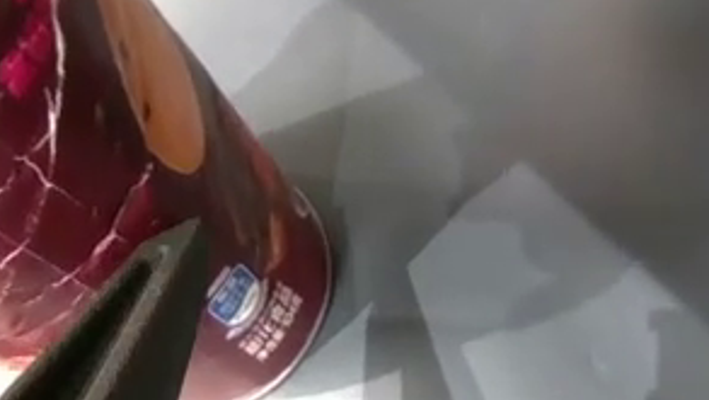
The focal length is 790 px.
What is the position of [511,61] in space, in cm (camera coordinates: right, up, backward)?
(4.4, 3.8, -22.1)

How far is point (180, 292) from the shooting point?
115 mm

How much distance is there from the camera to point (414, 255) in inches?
8.12

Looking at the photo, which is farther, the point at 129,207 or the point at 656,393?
the point at 656,393

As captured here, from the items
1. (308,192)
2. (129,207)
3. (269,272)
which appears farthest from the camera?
(308,192)

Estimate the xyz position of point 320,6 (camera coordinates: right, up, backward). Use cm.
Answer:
(-0.9, 5.7, -24.3)

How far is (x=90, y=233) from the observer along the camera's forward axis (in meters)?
0.122

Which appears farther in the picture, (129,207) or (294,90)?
(294,90)

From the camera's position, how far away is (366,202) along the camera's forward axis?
216 mm

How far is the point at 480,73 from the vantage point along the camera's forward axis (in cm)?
22.2

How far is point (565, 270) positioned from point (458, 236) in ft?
0.096

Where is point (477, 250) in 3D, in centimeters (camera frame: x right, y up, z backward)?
(3.2, -1.3, -20.3)

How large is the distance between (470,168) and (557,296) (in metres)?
0.043

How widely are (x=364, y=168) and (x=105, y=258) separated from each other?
4.10 inches

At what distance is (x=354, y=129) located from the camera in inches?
8.86

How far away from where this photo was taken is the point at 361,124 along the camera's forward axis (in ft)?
0.738

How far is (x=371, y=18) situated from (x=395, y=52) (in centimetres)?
1.4

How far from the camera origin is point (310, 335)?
0.651 feet

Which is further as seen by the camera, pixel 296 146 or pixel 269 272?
pixel 296 146

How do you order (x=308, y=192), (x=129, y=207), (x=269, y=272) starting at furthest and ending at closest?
(x=308, y=192), (x=269, y=272), (x=129, y=207)

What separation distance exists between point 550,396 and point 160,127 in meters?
0.110

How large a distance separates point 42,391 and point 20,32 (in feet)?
0.139

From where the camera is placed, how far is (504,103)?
0.712 feet
